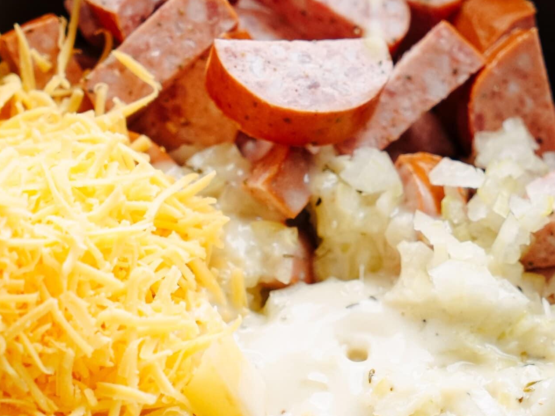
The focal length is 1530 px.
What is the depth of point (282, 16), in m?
0.34
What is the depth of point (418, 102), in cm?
32.8
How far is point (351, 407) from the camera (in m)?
0.30
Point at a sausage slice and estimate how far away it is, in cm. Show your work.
Position in the image: (296, 87)
Opposite edges: (206, 83), (380, 89)
Apparent span = √((380 − 206)² + (89 − 83)²) = 174 px
Real span ≈ 3.5 cm
Depth = focal length × real span / apparent span = 1530 × 3.5 / 174 = 30.8 cm
